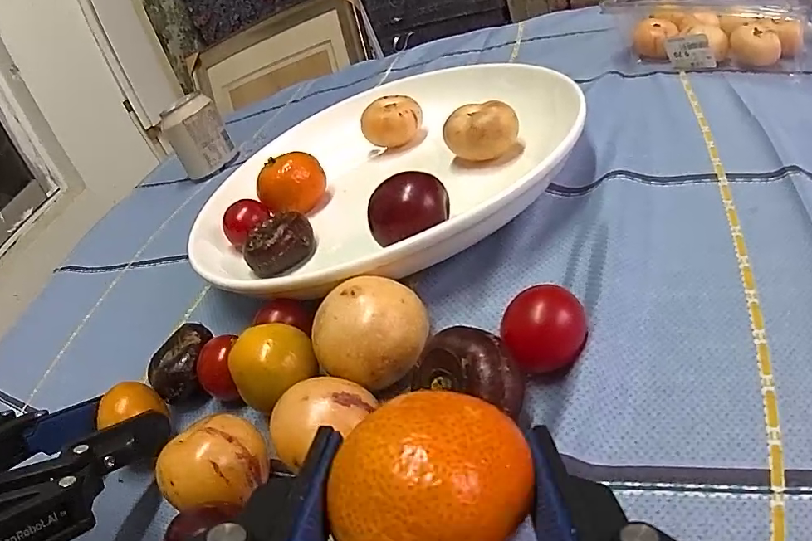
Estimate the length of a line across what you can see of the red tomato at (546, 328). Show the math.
Physical size: about 3.0 cm
Edges: (522, 291), (569, 365)
Size in the image = sqrt((569 - 522)^2 + (365 - 291)^2) = 88 px
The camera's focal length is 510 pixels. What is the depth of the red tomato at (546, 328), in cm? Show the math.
Distance from the camera = focal length * physical size / size in the image = 510 * 3.0 / 88 = 17.4 cm
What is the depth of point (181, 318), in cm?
30.1
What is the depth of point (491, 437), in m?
0.10
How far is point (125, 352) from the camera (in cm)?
29.9
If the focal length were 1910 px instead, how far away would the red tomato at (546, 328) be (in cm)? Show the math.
Distance from the camera = focal length * physical size / size in the image = 1910 * 3.0 / 88 = 65.1 cm
